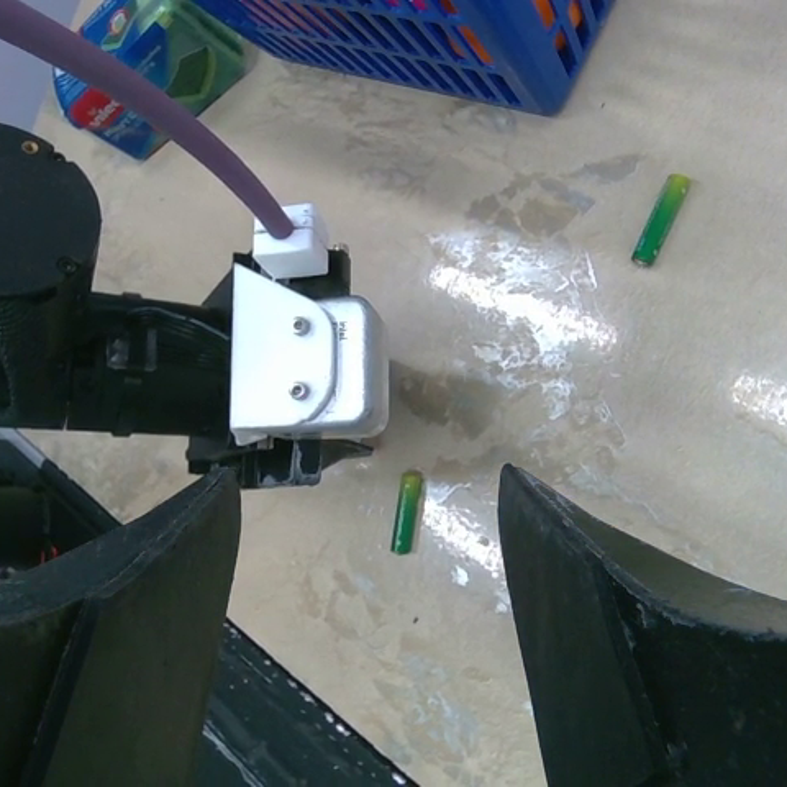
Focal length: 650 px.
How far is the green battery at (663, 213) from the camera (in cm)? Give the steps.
Real size ≈ 4.5 cm
Edge pixels: (640, 264), (682, 175)
Size in pixels = √((682 - 640)² + (264 - 175)²) = 98 px
Depth = focal length × real size / size in pixels = 650 × 4.5 / 98 = 29.8 cm
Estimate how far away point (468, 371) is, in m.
0.350
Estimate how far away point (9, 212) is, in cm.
17.0
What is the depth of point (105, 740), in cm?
7.6
